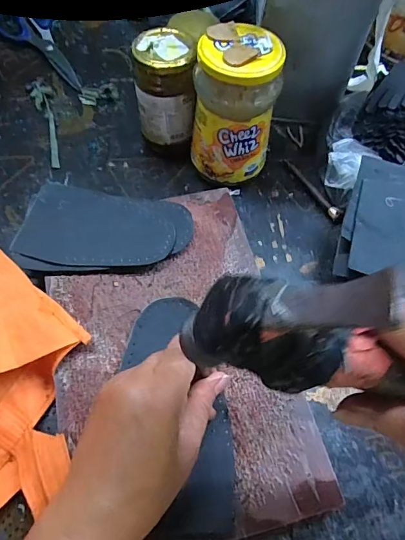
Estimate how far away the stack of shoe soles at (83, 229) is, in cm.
38.2
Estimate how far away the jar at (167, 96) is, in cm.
42.4
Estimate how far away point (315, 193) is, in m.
0.44
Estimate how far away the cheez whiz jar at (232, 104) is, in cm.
40.5
